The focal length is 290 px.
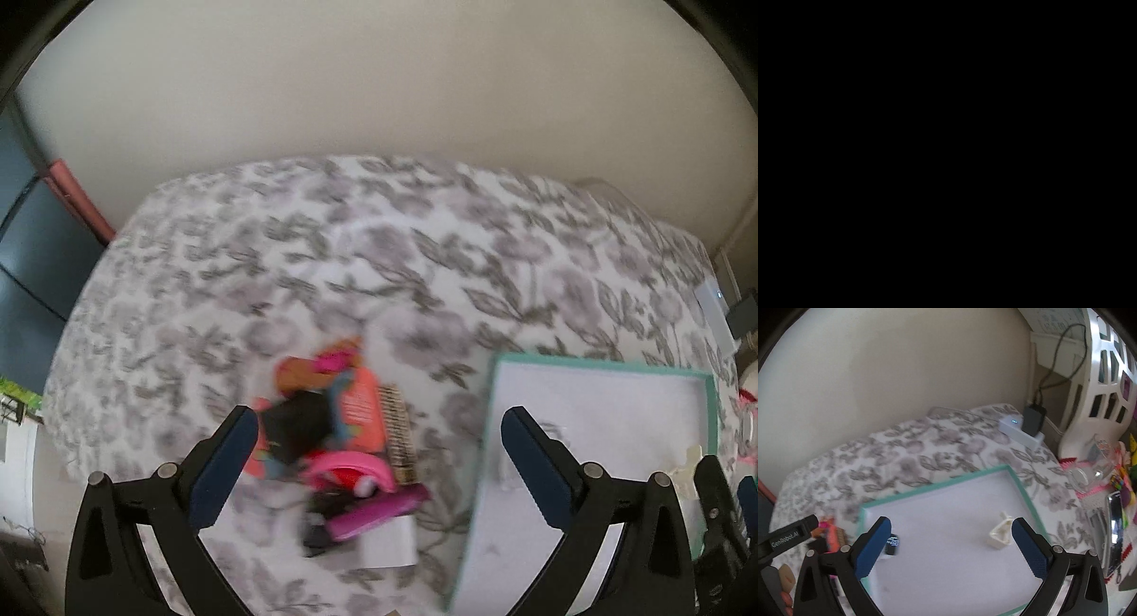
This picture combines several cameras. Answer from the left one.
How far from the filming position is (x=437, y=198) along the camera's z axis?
1.134 feet

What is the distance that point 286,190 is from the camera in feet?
1.335

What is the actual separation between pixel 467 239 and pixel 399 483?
0.257 metres

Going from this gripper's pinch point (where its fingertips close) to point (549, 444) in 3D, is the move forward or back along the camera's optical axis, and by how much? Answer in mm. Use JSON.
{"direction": "back", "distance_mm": 50}

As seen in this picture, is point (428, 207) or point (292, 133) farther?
point (292, 133)

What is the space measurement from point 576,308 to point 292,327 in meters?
0.297

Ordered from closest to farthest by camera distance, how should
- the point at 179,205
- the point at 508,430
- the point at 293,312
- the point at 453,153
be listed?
the point at 508,430
the point at 293,312
the point at 453,153
the point at 179,205

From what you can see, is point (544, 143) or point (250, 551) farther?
point (544, 143)

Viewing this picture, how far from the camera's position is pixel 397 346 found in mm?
265

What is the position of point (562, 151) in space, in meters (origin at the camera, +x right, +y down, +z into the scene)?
(0.281, -0.265, 0.318)

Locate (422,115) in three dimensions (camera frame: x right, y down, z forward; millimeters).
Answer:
(68, -319, 355)

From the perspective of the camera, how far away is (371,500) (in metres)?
0.186

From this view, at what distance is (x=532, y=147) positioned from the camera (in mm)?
335

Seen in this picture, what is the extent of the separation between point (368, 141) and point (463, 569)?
56.0cm

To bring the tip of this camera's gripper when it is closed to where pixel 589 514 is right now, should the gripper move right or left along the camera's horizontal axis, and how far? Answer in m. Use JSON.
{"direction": "right", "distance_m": 0.054}

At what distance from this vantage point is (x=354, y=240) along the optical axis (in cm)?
32.9

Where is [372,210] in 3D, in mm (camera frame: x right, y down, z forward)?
(-5, -145, 350)

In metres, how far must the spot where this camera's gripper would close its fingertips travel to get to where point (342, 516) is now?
0.103

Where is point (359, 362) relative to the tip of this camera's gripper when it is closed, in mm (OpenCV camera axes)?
(-15, -4, 113)

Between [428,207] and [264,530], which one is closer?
[264,530]

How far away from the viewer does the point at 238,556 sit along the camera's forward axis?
0.618ft

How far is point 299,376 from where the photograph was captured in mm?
229

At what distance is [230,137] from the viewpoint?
0.457 meters

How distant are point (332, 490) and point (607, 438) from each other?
0.243 metres

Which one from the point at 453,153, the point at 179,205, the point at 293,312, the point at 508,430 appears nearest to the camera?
the point at 508,430

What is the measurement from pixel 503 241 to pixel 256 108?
1.603 feet

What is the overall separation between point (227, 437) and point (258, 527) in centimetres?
19.8
